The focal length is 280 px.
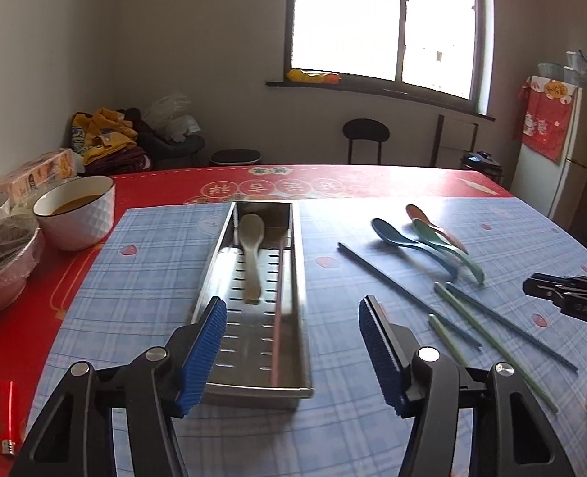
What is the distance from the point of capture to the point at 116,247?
0.34 metres

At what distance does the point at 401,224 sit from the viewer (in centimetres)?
43.8

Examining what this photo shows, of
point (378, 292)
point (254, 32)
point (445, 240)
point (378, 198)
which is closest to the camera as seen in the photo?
point (378, 292)

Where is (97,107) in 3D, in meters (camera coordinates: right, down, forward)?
(-0.832, -0.545, 0.862)

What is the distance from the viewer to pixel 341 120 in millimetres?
1316

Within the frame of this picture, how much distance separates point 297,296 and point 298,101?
1.22 m

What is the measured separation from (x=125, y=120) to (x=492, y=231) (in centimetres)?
115.3

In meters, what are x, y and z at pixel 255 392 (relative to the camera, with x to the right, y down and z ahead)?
(-0.024, 0.097, 0.155)

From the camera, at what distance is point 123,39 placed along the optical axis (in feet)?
2.85

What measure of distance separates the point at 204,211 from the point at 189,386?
0.40m

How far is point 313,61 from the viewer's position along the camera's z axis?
125.0 cm

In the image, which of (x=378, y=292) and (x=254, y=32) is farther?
(x=254, y=32)

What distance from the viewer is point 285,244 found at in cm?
36.9

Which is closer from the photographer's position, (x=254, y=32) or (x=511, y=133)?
(x=254, y=32)

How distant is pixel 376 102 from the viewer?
1.30m

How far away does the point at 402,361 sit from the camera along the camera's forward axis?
0.242 ft

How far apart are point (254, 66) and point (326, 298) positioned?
120.3cm

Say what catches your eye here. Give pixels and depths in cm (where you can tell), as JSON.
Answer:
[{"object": "beige spoon", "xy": [250, 244], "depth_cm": 33.8}, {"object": "pink chopstick", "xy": [278, 303], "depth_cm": 27.7}, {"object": "red lighter", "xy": [6, 415]}, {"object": "steel utensil tray", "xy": [221, 253], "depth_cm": 30.3}]
